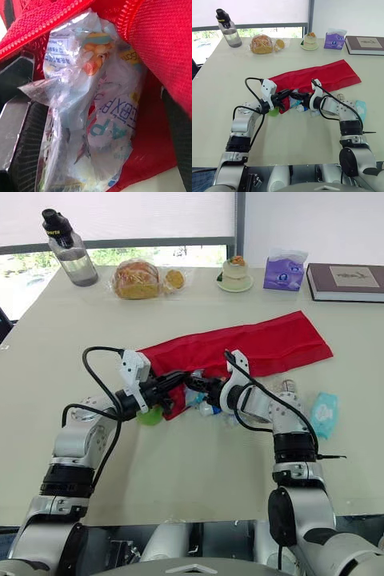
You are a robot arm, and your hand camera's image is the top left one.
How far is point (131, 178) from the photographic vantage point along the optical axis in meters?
0.118

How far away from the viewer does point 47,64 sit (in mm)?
78

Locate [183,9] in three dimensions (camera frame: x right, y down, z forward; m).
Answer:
(0.020, -0.020, 0.061)

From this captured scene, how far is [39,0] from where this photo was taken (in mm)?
88

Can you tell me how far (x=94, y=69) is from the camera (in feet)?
0.255

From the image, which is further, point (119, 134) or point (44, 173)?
point (119, 134)

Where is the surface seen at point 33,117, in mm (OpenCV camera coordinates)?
(-17, 6, 71)

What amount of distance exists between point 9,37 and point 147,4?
0.044m

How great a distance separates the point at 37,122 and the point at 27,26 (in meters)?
0.031

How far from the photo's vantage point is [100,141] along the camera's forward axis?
9.7 cm

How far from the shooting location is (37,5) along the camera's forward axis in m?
0.086

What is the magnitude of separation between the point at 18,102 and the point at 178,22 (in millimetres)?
49

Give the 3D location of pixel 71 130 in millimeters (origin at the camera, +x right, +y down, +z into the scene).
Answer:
(-8, 10, 80)

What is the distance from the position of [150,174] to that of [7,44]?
0.079 meters

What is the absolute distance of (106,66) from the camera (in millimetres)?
86

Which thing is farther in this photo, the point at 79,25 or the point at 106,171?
the point at 106,171

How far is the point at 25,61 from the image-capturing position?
0.082 metres

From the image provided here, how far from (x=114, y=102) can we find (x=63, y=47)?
3.0 cm

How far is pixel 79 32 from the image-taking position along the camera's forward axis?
76 mm

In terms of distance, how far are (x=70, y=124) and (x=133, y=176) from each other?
0.175 feet
